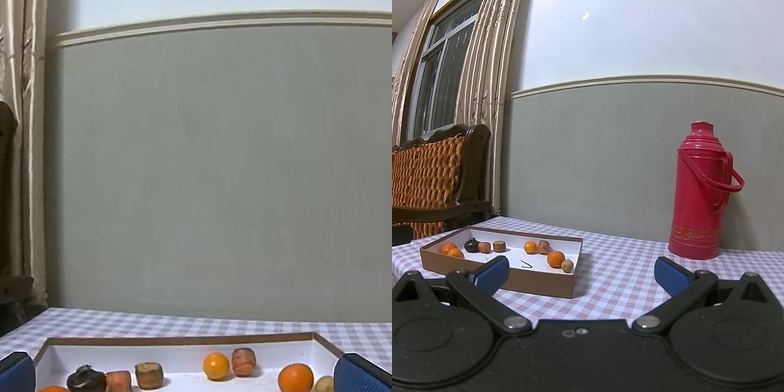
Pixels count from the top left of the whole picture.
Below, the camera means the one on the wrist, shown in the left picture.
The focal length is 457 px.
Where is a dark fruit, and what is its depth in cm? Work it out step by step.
Location: (85, 381)
Edge pixels: (66, 382), (107, 382)
Apparent size = 107 − 66 = 41 px
Real size ≈ 4.3 cm
Depth = focal length × real size / apparent size = 457 × 4.3 / 41 = 47.9 cm
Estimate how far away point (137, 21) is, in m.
0.833
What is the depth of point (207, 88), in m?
0.814
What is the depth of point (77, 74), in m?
0.870
